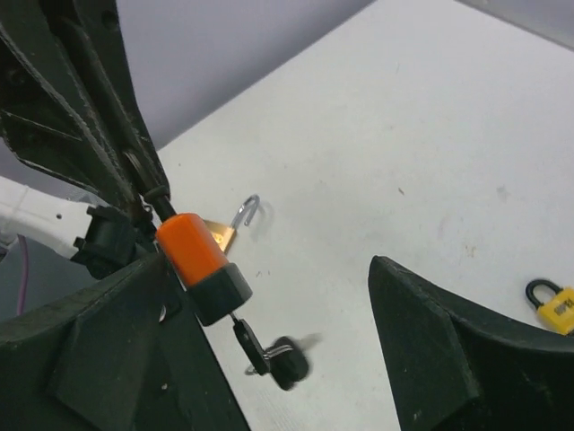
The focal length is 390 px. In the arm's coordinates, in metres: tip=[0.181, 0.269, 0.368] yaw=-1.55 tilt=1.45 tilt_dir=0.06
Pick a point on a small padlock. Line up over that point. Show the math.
Small padlock: at (569, 313)
Spot straight below the gripper: (371, 395)
Offset right in the picture ≈ 0.214 m
Offset up in the picture ≈ 0.064 m
Picture right, in the arm's axes = (cos(yaw), sin(yaw)) = (cos(-1.55), sin(-1.55)) = (0.021, -1.000)
Picture up, in the arm's axes = (-sin(yaw), cos(yaw)) = (1.000, 0.021)
Move = offset right × picture right + offset up × picture up = 0.214 × (0.021, -1.000) + 0.064 × (1.000, 0.021) = (0.068, -0.213) m
Target = tip + move = (0.181, 0.269) + (0.068, -0.213) = (0.249, 0.056) m
Distance to move = √(0.068² + (-0.213)²) = 0.224 m
Lined up already (within 0.02 m)? 0.224 ≥ 0.02, so no
